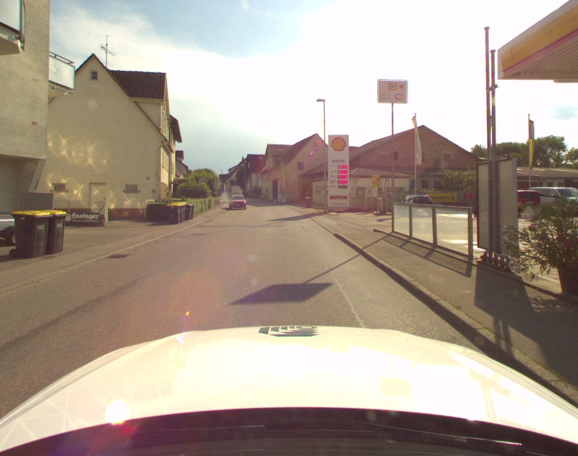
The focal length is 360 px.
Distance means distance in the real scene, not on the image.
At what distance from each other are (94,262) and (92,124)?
17153 mm

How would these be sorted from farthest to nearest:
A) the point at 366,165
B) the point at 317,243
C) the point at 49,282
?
the point at 366,165, the point at 317,243, the point at 49,282

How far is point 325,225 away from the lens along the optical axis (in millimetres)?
17116

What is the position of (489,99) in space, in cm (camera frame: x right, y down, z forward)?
(365, -233, 639)

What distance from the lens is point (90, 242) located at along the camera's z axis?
11.4 meters

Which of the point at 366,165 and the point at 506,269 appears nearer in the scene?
the point at 506,269

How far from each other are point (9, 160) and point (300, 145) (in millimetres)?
52316

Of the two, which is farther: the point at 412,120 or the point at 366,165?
the point at 366,165

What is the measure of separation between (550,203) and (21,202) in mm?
14067

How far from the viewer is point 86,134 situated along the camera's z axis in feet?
71.8

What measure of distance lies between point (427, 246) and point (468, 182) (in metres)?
31.2

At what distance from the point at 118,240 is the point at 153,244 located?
1628mm

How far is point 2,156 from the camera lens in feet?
35.9

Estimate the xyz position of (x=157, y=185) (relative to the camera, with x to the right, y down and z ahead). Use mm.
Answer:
(-8685, -2795, 23308)

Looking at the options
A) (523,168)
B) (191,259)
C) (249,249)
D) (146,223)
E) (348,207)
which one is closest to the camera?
(191,259)

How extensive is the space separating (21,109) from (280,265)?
10.2m

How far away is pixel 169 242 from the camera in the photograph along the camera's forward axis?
40.0ft

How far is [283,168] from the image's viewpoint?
56.9m

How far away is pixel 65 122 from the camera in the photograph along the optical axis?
2152 centimetres

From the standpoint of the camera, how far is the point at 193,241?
12.5 m

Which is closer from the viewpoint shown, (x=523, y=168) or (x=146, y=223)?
(x=146, y=223)

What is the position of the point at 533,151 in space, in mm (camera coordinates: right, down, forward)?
(20042, -6305, 29215)

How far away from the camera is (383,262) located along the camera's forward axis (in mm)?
7360
